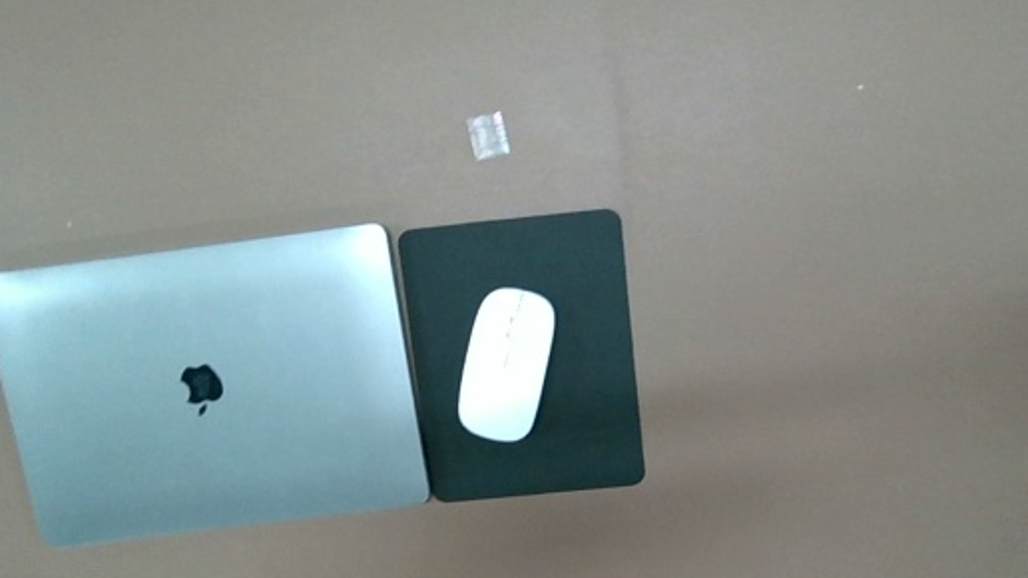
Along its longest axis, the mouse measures 11.3cm.
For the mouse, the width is 5.8cm.
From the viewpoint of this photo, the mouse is 55.4cm away.
